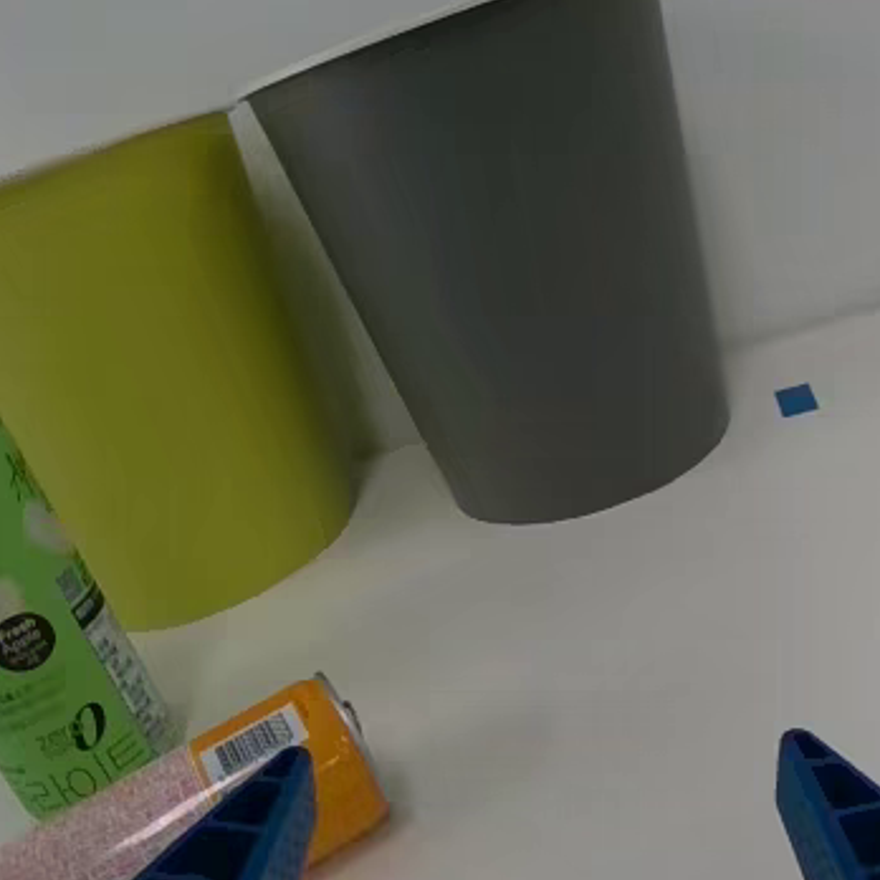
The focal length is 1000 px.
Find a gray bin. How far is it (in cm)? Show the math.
Position in the image: (519, 228)
Opposite edges: (445, 15), (613, 503)
Apparent span = √((613 - 445)² + (503 - 15)²) = 516 px
Real span ≈ 22.6 cm
Distance from the camera = focal length · real span / apparent span = 1000 · 22.6 / 516 = 43.8 cm
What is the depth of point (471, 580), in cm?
45.8
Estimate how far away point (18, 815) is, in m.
0.401
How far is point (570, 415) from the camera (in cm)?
45.9
